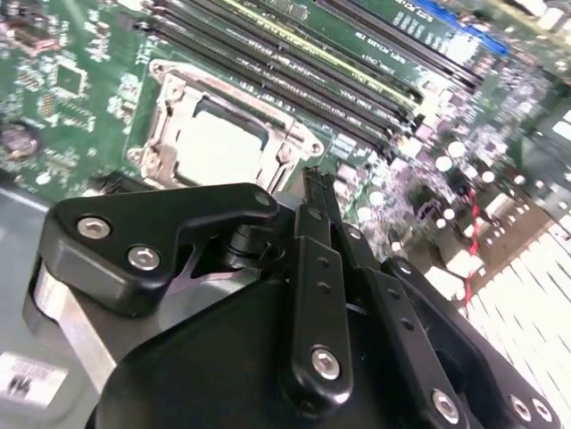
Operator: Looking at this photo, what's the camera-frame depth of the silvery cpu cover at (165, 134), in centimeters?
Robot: about 19.9 centimeters
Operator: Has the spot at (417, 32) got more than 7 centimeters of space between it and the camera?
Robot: yes
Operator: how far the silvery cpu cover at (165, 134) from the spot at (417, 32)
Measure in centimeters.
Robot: about 14.0 centimeters
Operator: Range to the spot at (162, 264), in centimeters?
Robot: about 7.3 centimeters
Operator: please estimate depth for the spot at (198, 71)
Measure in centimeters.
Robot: about 18.4 centimeters
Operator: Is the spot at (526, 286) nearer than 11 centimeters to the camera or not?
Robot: no
